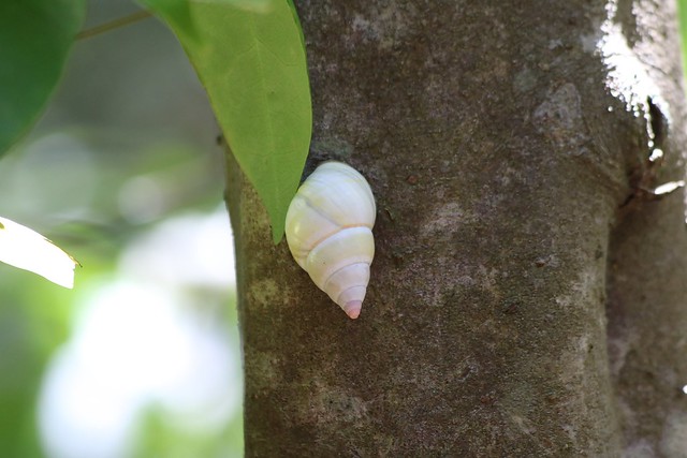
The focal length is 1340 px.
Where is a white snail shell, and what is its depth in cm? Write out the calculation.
Position in the image: (334, 233)
Edges: (325, 162), (351, 318)
Size in the image = √((351 - 325)² + (318 - 162)²) = 158 px
True size ≈ 4.8 cm
Depth = focal length × true size / size in the image = 1340 × 4.8 / 158 = 40.7 cm
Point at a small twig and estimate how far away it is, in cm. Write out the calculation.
Position in the image: (114, 24)
Edges: (76, 38), (151, 12)
Size in the image = √((151 - 76)² + (38 - 12)²) = 79 px
True size ≈ 2.6 cm
Depth = focal length × true size / size in the image = 1340 × 2.6 / 79 = 44.1 cm
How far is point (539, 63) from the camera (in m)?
0.431
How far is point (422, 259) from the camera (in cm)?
41.5
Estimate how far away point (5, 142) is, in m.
0.362
